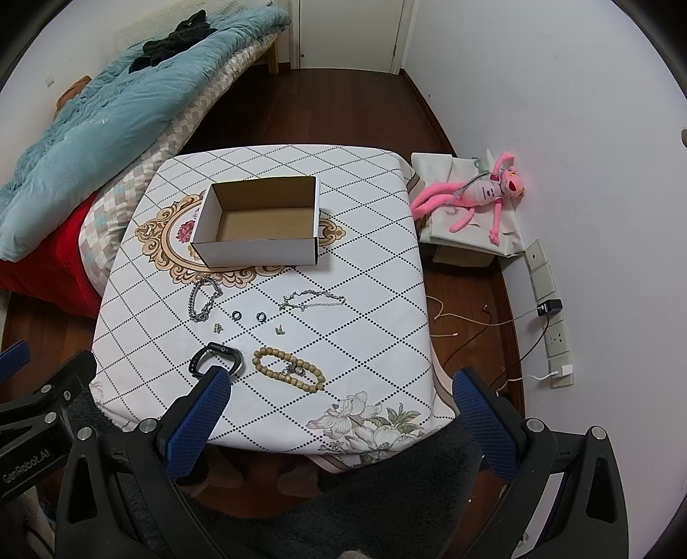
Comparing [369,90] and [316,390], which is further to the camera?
[369,90]

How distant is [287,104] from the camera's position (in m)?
1.350

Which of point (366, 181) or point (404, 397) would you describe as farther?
point (366, 181)

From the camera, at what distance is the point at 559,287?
1.809ft

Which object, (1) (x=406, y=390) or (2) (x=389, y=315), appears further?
(2) (x=389, y=315)

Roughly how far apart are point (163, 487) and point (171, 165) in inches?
26.23

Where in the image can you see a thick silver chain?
(204, 301)

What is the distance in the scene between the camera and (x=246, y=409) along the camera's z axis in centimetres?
30.7

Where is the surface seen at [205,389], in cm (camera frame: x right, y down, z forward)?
(-5.2, 3.7, 8.7)

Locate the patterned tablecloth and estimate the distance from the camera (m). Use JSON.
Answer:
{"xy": [378, 275], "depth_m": 0.395}

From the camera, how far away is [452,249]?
2.556ft

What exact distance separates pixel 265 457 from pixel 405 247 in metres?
0.664

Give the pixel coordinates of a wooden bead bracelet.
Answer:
[288,369]

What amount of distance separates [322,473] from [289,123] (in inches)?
61.42

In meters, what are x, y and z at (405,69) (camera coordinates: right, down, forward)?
(0.538, -1.885, 1.596)

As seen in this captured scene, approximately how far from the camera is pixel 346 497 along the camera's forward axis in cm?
25.5

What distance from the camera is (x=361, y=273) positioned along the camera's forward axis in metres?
0.395

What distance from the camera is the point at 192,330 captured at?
0.341m

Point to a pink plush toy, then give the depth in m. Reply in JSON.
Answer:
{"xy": [481, 194], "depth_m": 0.745}

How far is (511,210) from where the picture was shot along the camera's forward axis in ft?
2.381

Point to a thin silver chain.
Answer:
(311,299)

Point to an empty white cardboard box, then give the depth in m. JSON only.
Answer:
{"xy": [262, 226], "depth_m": 0.416}

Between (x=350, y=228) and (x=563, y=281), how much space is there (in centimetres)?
60.8
